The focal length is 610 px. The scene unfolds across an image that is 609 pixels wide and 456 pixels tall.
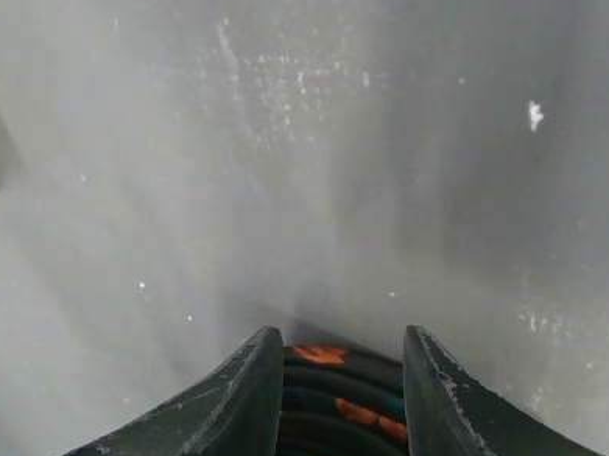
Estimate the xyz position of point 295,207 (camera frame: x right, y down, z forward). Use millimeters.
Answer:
(-2, -6, 174)

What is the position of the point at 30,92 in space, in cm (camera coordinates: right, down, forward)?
(-8.3, -4.1, 19.3)

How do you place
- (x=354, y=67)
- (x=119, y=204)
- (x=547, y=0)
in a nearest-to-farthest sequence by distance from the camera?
(x=547, y=0) < (x=354, y=67) < (x=119, y=204)

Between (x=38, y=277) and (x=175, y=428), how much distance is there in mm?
199

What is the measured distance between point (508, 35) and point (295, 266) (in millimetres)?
96

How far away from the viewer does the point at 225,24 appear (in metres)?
0.15

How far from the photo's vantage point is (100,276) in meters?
0.24

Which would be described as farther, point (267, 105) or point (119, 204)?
point (119, 204)

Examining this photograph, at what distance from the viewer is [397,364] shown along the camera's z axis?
0.638 ft

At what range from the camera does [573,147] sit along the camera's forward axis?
0.13m

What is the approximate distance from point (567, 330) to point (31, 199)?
0.610 feet

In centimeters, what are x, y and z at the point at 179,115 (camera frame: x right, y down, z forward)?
(-3.4, -3.1, 17.2)

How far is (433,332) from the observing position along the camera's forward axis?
0.18 metres

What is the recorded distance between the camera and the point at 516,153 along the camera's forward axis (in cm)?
13.4

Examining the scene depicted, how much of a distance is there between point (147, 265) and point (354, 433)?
0.306 ft

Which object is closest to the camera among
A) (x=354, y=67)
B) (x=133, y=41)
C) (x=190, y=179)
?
(x=354, y=67)

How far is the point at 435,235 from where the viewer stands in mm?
157

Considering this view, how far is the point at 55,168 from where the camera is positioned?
211 millimetres

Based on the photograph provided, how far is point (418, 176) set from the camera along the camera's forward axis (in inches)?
5.86

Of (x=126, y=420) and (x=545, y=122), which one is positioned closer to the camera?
(x=545, y=122)

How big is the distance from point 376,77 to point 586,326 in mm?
84

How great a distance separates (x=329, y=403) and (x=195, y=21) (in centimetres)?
12.1

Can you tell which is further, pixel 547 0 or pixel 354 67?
pixel 354 67
